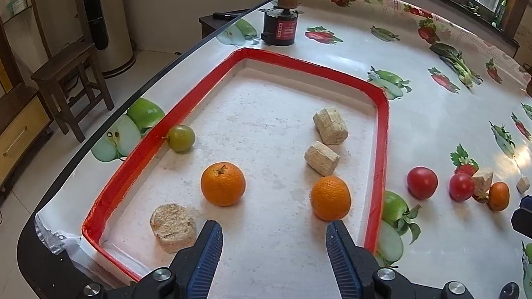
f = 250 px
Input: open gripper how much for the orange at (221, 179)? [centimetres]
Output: 3.5 cm
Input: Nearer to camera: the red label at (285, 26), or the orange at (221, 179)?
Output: the orange
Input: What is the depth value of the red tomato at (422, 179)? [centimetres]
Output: 21.4 cm
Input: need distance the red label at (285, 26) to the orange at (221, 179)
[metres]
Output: 0.308 m
